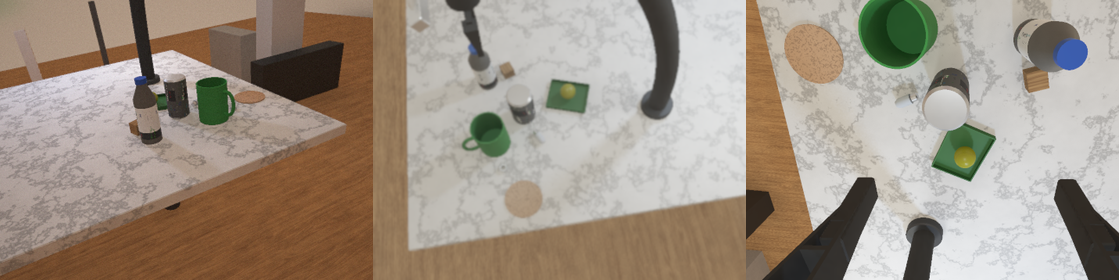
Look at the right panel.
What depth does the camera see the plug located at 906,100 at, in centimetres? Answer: 44 centimetres
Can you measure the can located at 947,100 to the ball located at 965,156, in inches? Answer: 6 inches
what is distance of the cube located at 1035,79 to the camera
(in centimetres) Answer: 38 centimetres
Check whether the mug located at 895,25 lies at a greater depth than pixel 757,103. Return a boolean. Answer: false
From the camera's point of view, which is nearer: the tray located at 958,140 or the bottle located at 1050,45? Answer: the bottle
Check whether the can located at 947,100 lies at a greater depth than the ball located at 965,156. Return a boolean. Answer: false
